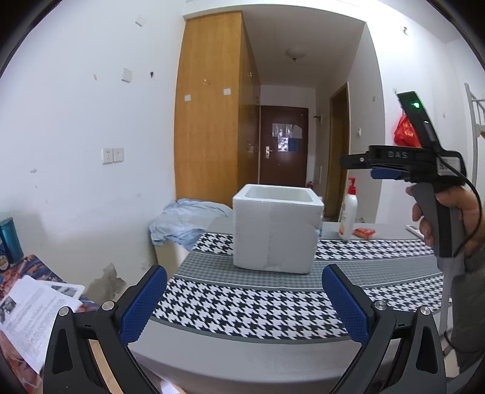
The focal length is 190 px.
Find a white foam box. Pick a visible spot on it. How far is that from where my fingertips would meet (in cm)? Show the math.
Where the fingertips would meet: at (243, 259), depth ≈ 13.1 cm
White foam box: at (276, 220), depth ≈ 35.8 cm
Forward = object depth - fingertip depth = 35.8 - 13.1 = 22.7 cm
Right of the fingertips ≈ 6.4 cm
Down from the fingertips ≈ -1.6 cm
Straight-line distance = √(forward² + right² + down²) = √(22.7² + 6.4² + (-1.6)²) = 23.6 cm
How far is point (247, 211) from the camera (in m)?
0.363
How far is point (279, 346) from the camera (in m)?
0.214
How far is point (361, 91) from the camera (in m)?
1.402
